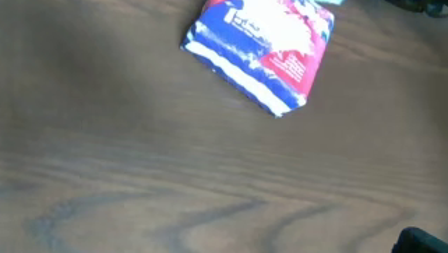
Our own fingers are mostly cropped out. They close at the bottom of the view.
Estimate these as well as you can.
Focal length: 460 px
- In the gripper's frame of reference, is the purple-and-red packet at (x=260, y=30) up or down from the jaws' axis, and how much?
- The gripper's vertical error to the purple-and-red packet at (x=260, y=30), expressed in its own frame, is 7.1 cm down.
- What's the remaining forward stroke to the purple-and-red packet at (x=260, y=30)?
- Moving straight along its axis, the tool tip reaches the level of the purple-and-red packet at (x=260, y=30) after 35.9 cm.
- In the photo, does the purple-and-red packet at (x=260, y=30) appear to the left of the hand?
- nope
